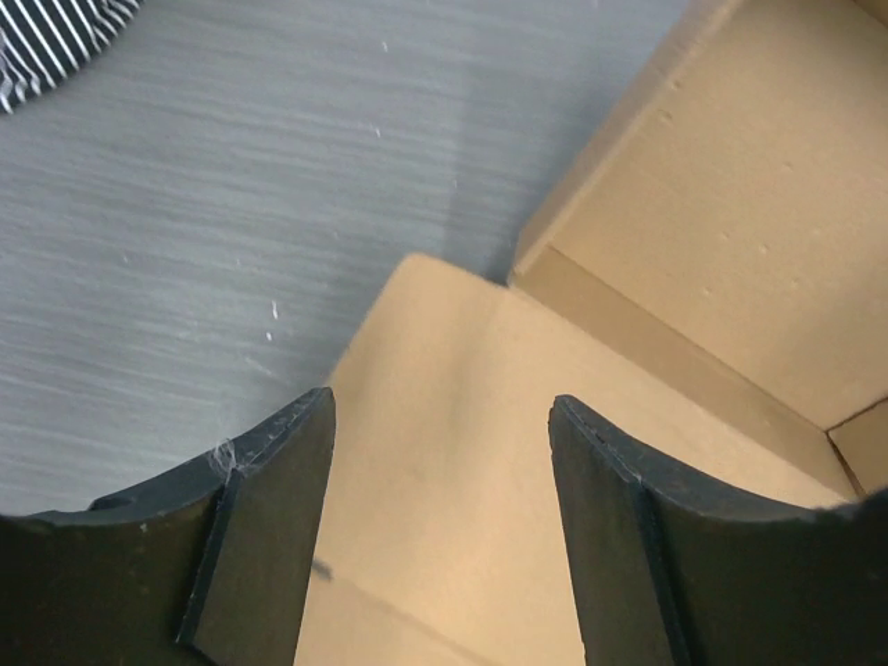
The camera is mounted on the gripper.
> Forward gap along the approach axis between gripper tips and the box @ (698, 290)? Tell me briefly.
15.3 cm ahead.
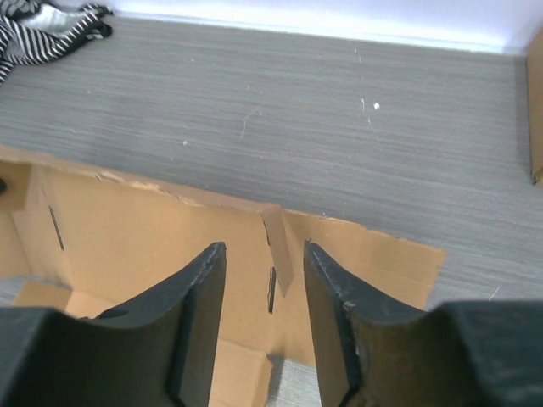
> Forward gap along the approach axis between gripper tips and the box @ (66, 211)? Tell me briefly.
13.5 cm ahead.
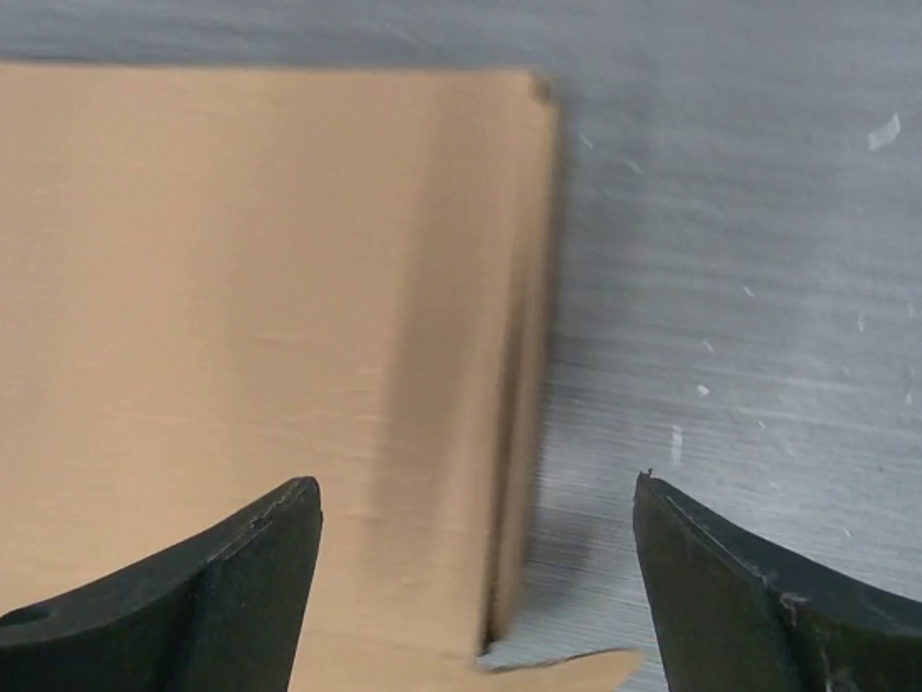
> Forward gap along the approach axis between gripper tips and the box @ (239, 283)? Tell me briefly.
8.7 cm ahead.
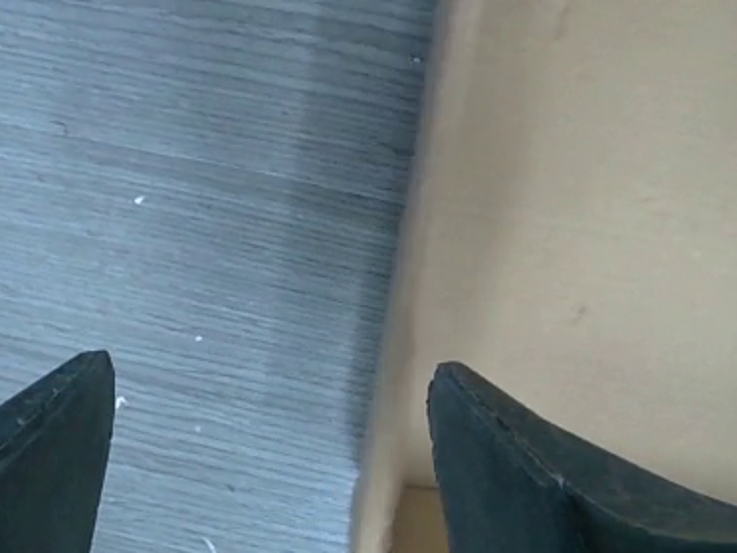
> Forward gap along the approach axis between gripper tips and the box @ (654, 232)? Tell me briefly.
6.6 cm ahead.
